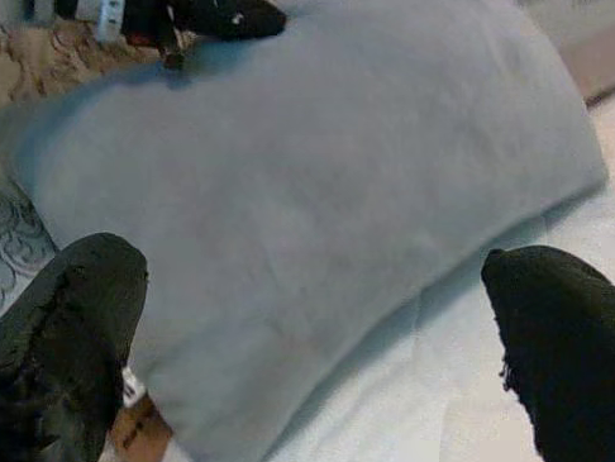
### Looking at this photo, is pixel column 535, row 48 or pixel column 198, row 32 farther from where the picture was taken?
Pixel column 535, row 48.

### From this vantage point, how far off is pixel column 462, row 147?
13.6 in.

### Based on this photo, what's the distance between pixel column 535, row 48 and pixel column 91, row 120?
12.5 in.

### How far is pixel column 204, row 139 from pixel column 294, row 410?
6.6 in.

